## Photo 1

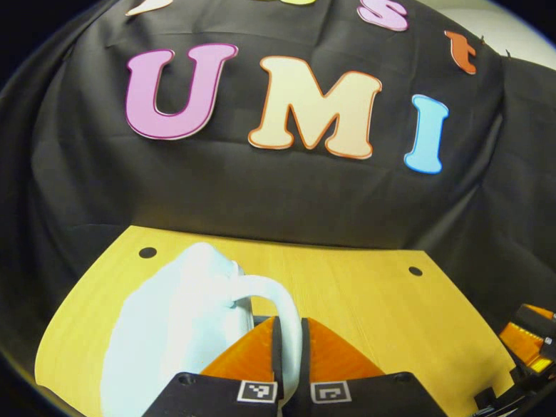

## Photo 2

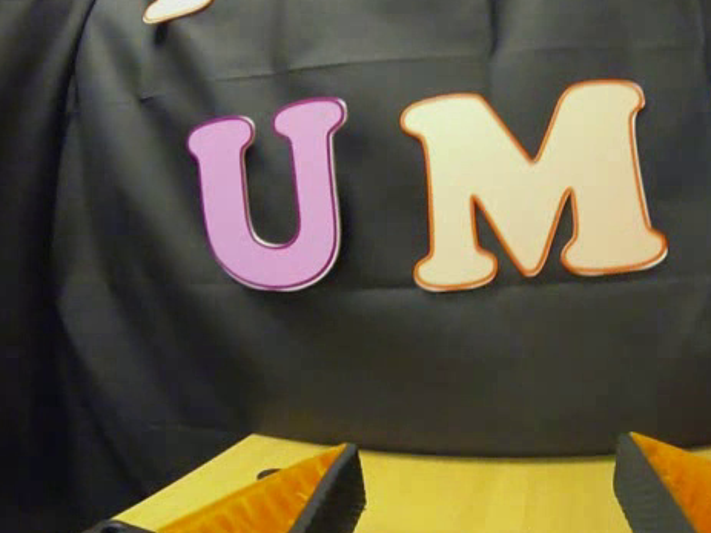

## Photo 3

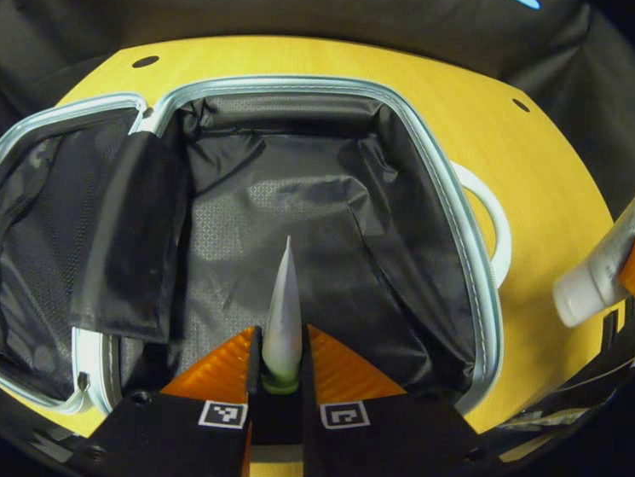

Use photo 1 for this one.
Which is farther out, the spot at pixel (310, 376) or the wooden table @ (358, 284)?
The wooden table @ (358, 284)
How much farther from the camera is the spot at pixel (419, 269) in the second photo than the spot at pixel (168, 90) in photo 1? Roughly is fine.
21 cm
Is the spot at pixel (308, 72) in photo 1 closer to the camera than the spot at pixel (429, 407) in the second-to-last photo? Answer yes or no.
Yes
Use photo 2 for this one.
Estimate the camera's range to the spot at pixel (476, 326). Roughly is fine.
69 cm
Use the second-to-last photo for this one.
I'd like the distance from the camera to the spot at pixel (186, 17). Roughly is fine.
82 cm
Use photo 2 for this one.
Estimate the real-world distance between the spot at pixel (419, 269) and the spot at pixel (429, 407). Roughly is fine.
25 cm
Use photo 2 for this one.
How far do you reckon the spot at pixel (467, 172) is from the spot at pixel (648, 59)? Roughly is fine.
33 cm
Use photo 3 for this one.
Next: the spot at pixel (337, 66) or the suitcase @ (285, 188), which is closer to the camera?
The suitcase @ (285, 188)
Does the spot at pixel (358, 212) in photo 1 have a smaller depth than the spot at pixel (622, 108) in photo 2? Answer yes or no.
No
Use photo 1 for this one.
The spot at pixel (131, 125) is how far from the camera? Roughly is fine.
52 cm
